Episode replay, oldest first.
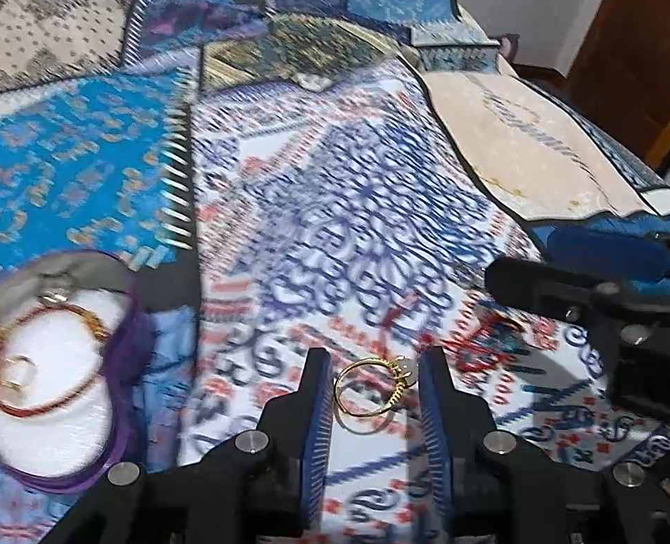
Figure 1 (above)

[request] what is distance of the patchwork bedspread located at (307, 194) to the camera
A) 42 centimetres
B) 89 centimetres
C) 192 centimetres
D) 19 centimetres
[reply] D) 19 centimetres
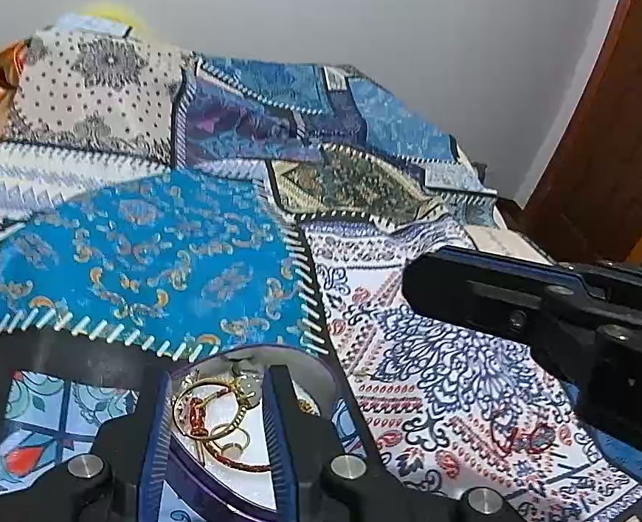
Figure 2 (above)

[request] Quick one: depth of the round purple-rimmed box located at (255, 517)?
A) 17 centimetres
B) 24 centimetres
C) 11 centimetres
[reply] A) 17 centimetres
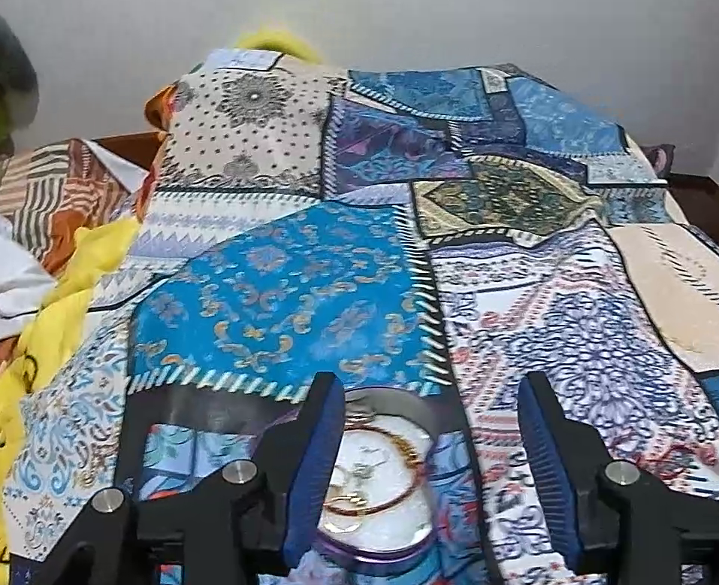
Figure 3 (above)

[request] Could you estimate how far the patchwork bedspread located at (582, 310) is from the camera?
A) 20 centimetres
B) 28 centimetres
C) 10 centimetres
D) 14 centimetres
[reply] B) 28 centimetres
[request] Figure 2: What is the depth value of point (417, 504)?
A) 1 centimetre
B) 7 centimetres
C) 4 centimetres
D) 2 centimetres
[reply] B) 7 centimetres
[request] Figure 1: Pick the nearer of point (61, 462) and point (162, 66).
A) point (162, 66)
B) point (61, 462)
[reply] B) point (61, 462)
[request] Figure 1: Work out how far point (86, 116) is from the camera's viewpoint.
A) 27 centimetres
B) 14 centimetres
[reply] A) 27 centimetres
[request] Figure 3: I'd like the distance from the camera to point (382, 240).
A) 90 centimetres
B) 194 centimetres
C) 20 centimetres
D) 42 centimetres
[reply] D) 42 centimetres
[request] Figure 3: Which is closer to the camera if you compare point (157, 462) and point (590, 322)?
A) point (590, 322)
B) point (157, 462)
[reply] B) point (157, 462)
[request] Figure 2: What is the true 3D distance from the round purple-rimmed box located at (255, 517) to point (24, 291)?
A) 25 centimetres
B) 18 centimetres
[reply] B) 18 centimetres
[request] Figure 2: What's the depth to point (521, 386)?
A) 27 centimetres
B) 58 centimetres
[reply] A) 27 centimetres
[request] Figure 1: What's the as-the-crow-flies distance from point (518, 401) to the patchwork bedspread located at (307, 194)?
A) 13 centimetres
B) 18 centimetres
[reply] A) 13 centimetres
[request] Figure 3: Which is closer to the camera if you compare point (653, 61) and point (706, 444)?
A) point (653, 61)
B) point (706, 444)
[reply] B) point (706, 444)
